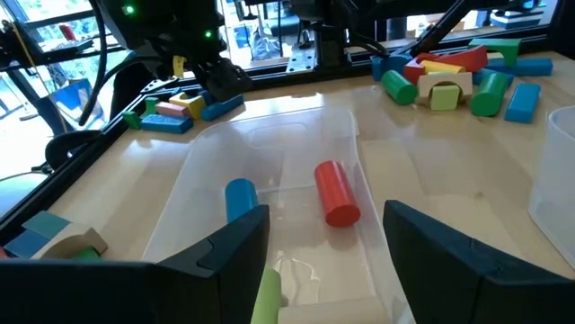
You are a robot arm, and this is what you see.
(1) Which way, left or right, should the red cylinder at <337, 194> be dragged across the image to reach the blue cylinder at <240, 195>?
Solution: left
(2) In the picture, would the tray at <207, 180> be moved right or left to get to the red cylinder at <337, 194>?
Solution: right
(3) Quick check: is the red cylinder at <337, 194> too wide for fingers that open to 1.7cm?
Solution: Yes.
